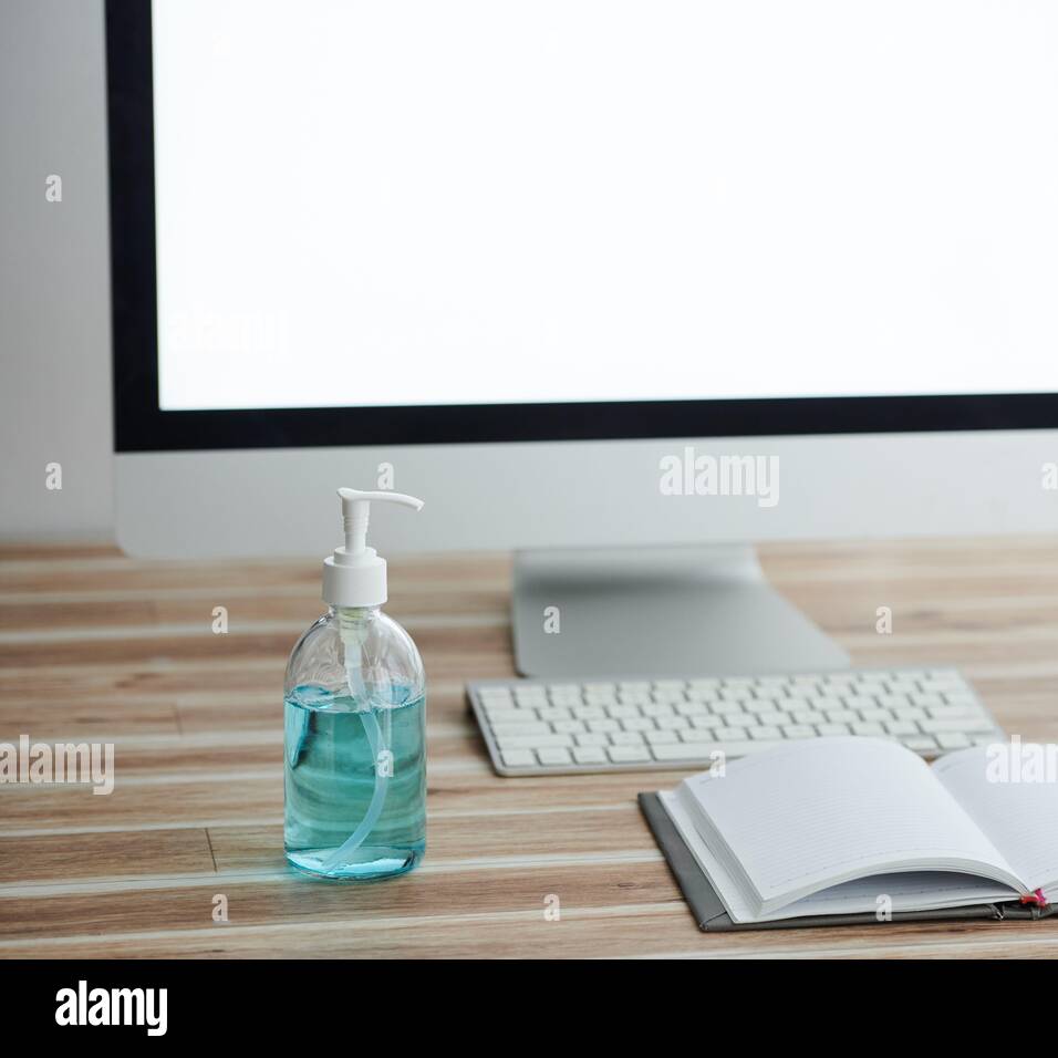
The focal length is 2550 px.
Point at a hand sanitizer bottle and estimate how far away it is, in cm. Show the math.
Pixel: (354, 722)
Edge pixels: (351, 877), (360, 494)
Apparent size = sqrt((360 - 351)**2 + (877 - 494)**2) = 383 px
Actual size ~ 17.0 cm
Distance = focal length * actual size / apparent size = 2550 * 17.0 / 383 = 113.2 cm
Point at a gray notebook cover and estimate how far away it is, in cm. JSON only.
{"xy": [1013, 909], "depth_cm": 109.5}
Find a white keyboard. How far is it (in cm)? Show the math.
Pixel: (719, 716)
Edge pixels: (483, 728), (983, 707)
Apparent size = sqrt((983 - 483)**2 + (728 - 707)**2) = 500 px
Actual size ~ 26.0 cm
Distance = focal length * actual size / apparent size = 2550 * 26.0 / 500 = 132.6 cm
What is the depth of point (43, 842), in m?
1.167
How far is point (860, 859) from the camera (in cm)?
109.3
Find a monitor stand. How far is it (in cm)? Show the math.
Pixel: (657, 615)
Edge pixels: (511, 603), (848, 655)
Apparent size = sqrt((848 - 511)**2 + (655 - 603)**2) = 341 px
Actual size ~ 20.1 cm
Distance = focal length * actual size / apparent size = 2550 * 20.1 / 341 = 150.3 cm
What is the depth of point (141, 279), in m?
1.327
